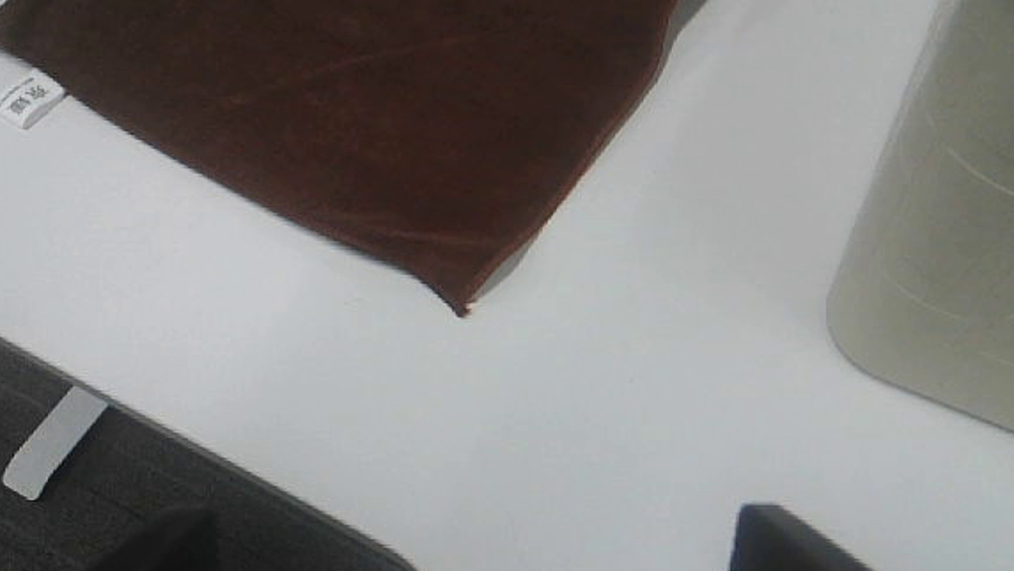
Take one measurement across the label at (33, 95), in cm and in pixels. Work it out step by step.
Real span ≈ 3.1 cm
Opposite edges: (8, 119), (51, 79)
Span in pixels = √((51 - 8)² + (119 - 79)²) = 59 px
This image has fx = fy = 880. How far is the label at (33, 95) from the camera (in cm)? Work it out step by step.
Distance from the camera = focal length · real span / span in pixels = 880 · 3.1 / 59 = 46.2 cm
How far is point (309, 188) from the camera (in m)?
0.427
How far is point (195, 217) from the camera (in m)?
0.423
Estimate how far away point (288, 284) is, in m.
0.402
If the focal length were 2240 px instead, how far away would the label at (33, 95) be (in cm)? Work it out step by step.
Distance from the camera = focal length · real span / span in pixels = 2240 · 3.1 / 59 = 117.7 cm
